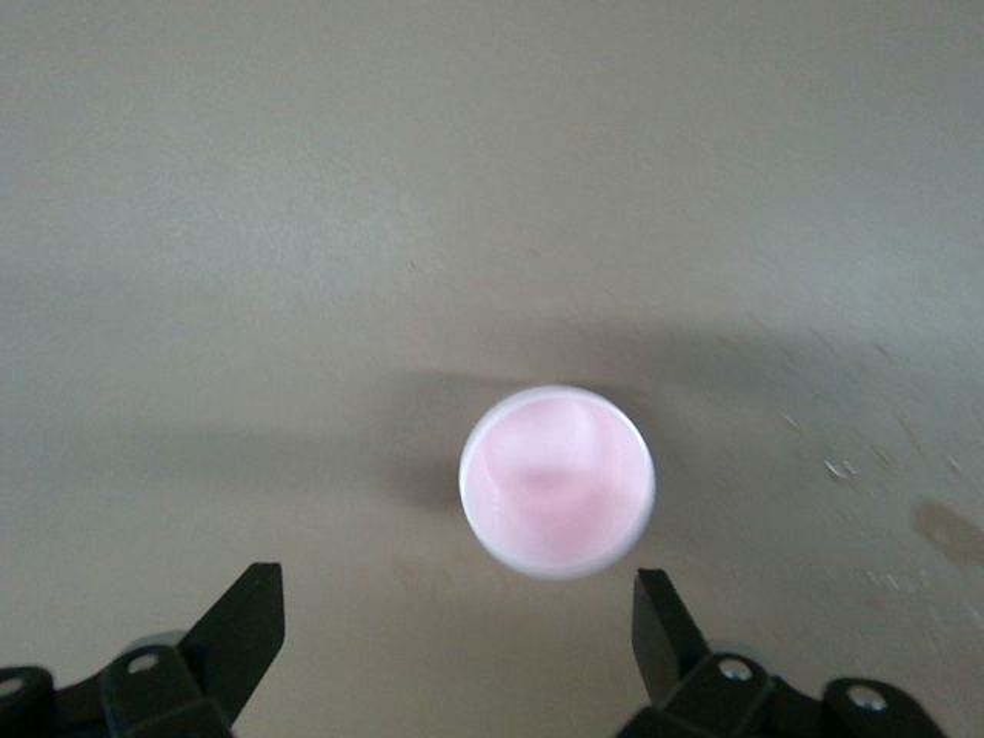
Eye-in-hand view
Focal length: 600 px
Is the pink cup on the left or right of the gripper as seen in the photo?
A: left
B: right
Answer:
B
Ignoring left-right and up-down, how far ahead of the fingers along the gripper's pointing direction is the pink cup?
A: 11.8 inches
B: 6.1 inches
Answer:
B
